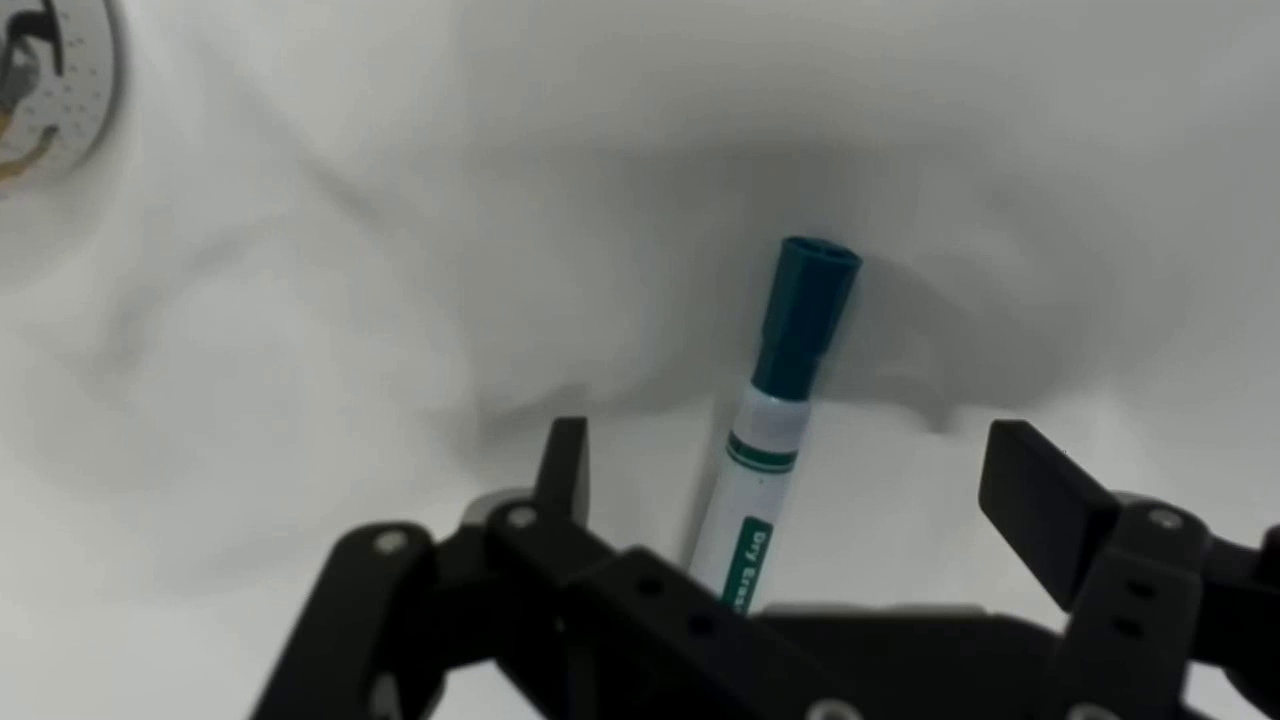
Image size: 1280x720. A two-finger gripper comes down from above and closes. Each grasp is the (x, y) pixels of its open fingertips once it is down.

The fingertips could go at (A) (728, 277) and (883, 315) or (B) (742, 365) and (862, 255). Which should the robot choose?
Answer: A

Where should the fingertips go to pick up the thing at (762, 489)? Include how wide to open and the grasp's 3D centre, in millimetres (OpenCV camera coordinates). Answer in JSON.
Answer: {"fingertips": [[687, 412], [843, 450]], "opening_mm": 40, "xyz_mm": [30, 17, 183]}

